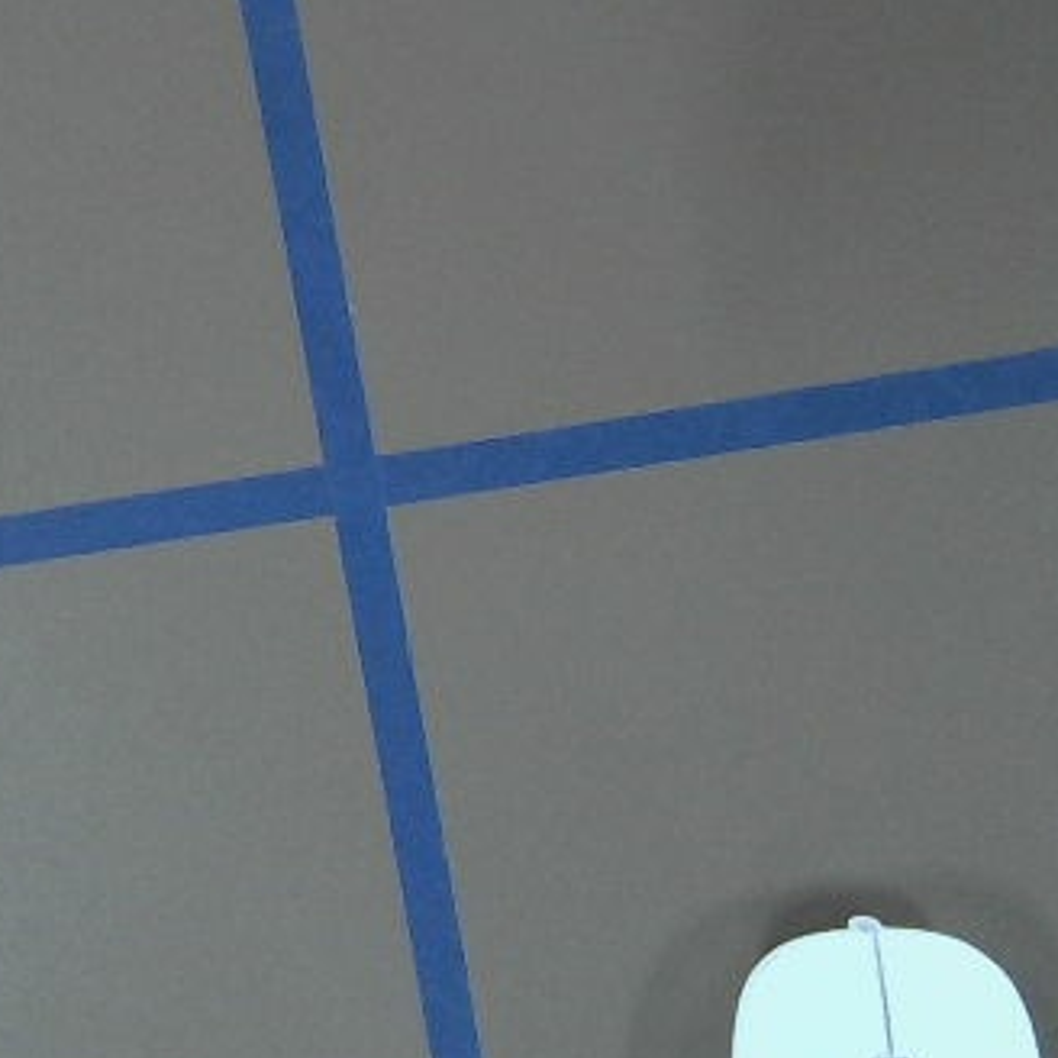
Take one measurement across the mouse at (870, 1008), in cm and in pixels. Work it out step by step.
Actual span ≈ 5.3 cm
Opposite edges: (740, 1008), (1024, 1008)
Span in the image = 1024 − 740 = 284 px
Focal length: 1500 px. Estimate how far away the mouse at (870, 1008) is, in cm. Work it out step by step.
Distance from the camera = focal length × actual span ÷ span in the image = 1500 × 5.3 ÷ 284 = 28.0 cm
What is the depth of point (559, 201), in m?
0.285
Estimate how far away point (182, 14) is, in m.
0.283
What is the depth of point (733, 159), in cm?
28.2
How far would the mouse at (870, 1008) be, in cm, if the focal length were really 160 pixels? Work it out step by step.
Distance from the camera = focal length × actual span ÷ span in the image = 160 × 5.3 ÷ 284 = 3.0 cm
